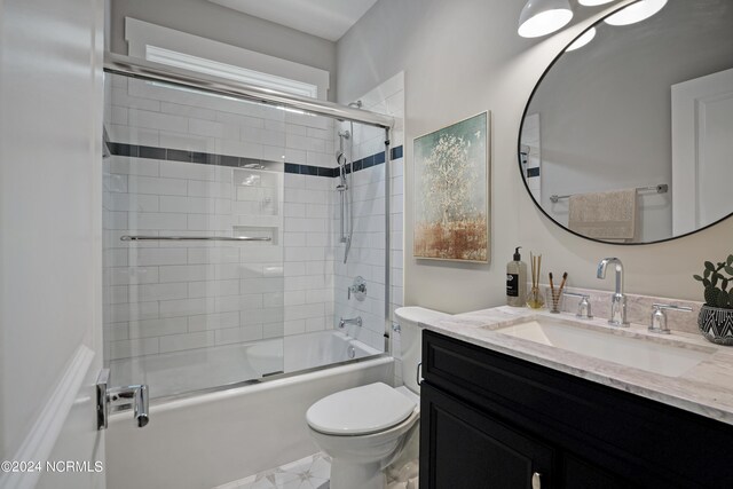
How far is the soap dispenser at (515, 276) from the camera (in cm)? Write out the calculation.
Endpoints: (517, 246), (515, 306)
True size ≈ 24.2 cm
Size in pixels = √((517 - 515)² + (306 - 246)²) = 60 px
Focal length ≈ 360 px
Distance from the camera = focal length × true size / size in pixels = 360 × 24.2 / 60 = 145.2 cm
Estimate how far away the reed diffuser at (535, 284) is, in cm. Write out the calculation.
Endpoints: (535, 254), (535, 309)
True size ≈ 21.1 cm
Size in pixels = 309 - 254 = 55 px
Distance from the camera = focal length × true size / size in pixels = 360 × 21.1 / 55 = 138.1 cm
